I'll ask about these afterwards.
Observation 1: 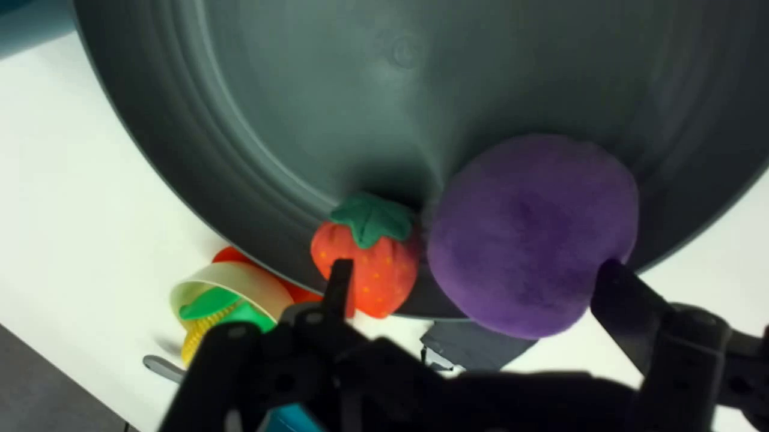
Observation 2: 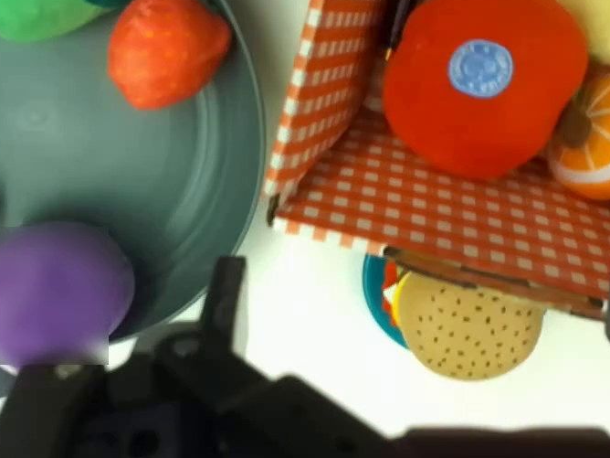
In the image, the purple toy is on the left.
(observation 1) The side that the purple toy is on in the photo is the right.
